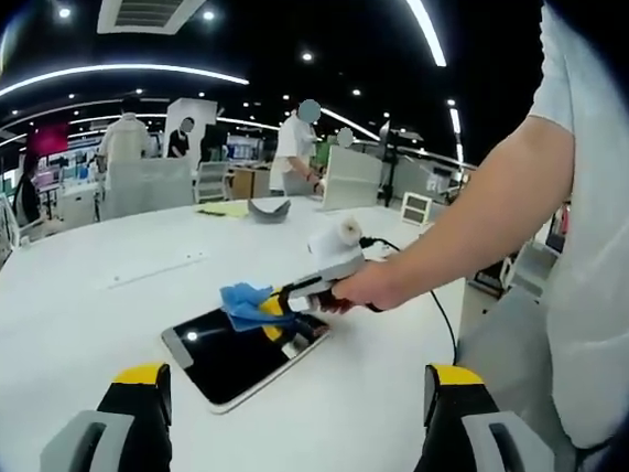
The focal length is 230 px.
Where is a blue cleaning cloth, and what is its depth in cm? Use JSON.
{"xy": [242, 300], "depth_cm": 38.4}
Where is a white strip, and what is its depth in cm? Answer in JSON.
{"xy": [240, 82], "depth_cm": 335.0}
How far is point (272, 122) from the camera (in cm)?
524.4
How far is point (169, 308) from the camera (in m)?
0.370
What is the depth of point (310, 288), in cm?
33.8
